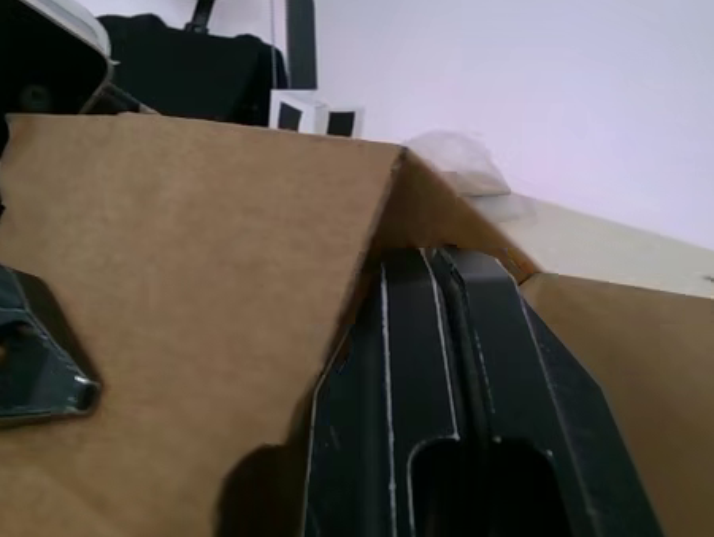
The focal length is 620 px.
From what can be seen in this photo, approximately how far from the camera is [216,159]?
101 millimetres

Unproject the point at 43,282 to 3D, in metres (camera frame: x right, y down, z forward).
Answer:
(-0.057, 0.002, 0.113)

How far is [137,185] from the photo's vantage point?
110mm

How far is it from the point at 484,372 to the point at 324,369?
0.019 metres

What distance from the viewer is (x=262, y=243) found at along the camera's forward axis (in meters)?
0.088

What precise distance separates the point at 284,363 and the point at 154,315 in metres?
0.028

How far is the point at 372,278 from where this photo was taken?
0.273 feet

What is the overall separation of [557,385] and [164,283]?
0.196 ft

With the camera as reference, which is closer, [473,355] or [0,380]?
[473,355]

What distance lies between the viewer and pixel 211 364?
0.276 feet

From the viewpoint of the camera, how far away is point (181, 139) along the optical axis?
0.108 meters

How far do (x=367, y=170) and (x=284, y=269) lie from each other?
0.017 metres

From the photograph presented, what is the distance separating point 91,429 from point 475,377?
0.060m

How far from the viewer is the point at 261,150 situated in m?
0.096

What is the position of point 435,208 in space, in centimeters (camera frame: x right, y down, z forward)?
(1.2, -0.9, 9.8)

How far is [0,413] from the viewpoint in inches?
3.90

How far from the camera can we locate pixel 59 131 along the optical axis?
0.139 metres

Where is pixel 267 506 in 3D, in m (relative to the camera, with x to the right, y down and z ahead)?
(-0.011, 0.029, 0.076)

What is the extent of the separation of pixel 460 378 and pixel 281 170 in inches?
1.65

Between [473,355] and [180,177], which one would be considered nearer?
[473,355]
